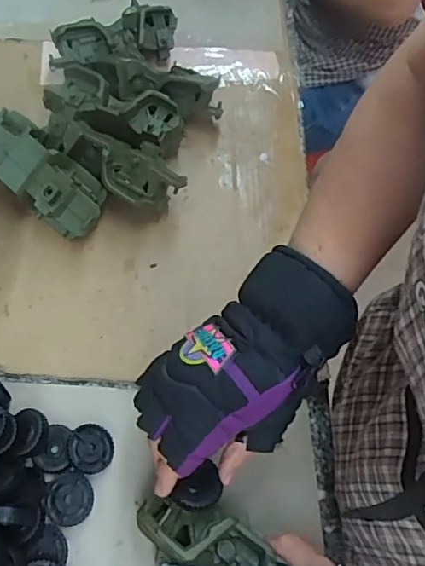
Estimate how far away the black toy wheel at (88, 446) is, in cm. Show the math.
Endpoints: (90, 423), (90, 475)
Real span ≈ 4.8 cm
Span in the image = 475 - 423 = 52 px
Focal length ≈ 520 px
Distance = focal length * real span / span in the image = 520 * 4.8 / 52 = 48.0 cm
